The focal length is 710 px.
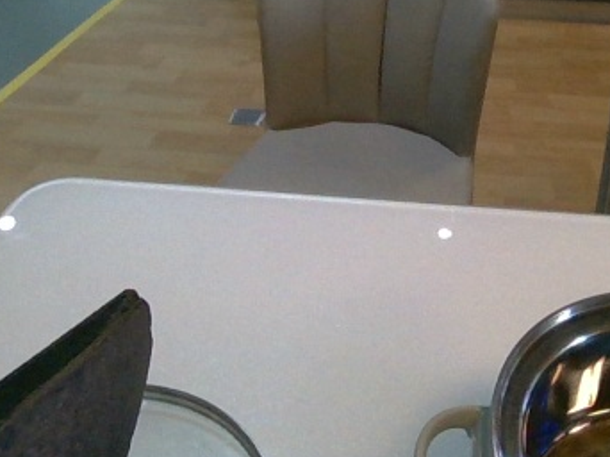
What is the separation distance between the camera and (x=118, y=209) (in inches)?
30.84

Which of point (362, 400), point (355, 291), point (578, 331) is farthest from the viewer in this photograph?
point (355, 291)

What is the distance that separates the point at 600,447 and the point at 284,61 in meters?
1.17

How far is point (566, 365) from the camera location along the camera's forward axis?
401 mm

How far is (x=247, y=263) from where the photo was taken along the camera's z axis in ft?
2.31

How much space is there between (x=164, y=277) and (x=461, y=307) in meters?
0.28

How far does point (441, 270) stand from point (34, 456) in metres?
0.63

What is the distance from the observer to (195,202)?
2.588 feet

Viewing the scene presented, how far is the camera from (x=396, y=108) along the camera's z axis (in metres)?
1.54

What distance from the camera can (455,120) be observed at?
1.42m

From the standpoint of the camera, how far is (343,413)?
544 millimetres

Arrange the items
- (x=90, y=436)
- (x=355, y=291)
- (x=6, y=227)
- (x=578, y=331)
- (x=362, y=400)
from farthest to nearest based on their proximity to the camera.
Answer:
1. (x=6, y=227)
2. (x=355, y=291)
3. (x=362, y=400)
4. (x=578, y=331)
5. (x=90, y=436)

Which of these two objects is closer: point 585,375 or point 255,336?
point 585,375

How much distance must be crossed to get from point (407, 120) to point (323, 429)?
1098 mm

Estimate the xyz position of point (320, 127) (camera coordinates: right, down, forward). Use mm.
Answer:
(35, -220, 1549)

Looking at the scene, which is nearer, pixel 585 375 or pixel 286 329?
pixel 585 375

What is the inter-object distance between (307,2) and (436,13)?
0.854ft

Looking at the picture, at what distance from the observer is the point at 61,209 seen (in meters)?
0.79

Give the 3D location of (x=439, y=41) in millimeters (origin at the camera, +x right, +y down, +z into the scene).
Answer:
(271, -374, 1392)

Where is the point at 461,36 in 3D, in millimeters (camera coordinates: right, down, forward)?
(301, -370, 1333)

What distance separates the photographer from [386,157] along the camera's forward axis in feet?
4.72

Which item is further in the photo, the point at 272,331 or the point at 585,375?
the point at 272,331

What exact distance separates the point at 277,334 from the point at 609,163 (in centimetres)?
71.6
